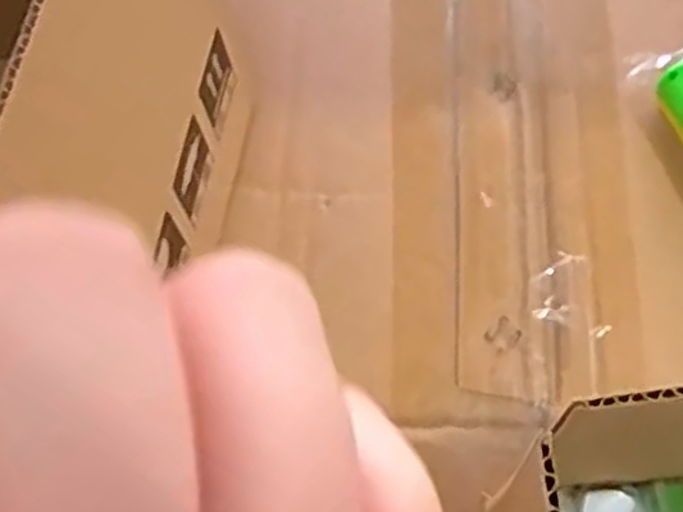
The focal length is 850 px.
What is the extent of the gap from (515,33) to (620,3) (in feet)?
0.210

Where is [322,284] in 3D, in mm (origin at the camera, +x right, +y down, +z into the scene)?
(-7, 13, 404)

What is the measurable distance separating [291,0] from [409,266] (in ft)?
0.554

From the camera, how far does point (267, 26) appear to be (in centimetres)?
45.7

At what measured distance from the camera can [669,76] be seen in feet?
1.287

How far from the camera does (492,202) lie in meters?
0.404

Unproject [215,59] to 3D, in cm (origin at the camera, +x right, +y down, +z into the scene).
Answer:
(-5.2, -8.5, 37.2)

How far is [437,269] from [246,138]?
4.58 inches

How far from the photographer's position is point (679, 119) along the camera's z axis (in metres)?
0.386

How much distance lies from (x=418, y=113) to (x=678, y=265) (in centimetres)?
15.1

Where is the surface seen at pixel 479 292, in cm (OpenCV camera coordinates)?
(6.4, 1.6, 38.9)

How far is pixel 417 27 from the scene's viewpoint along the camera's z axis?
1.497 ft

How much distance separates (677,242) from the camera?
391 millimetres

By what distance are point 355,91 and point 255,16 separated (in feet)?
0.231

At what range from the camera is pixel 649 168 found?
0.407 metres

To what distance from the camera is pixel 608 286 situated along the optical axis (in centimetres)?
38.5

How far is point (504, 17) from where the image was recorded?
1.472ft

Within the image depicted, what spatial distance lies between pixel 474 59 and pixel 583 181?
3.55 inches
